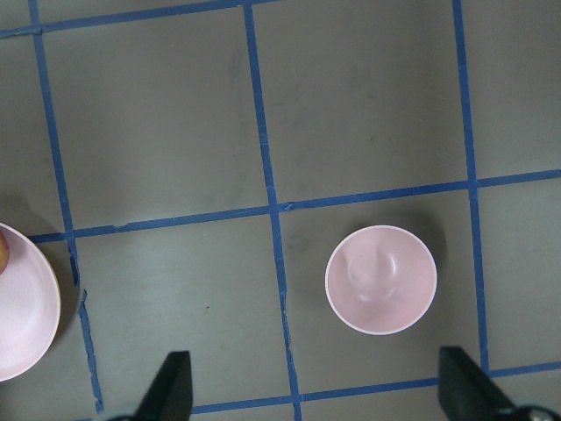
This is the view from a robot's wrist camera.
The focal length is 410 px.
Prompt: Width of the bowl at column 380, row 274 greater than 7.9 cm? Return a boolean.
Response: true

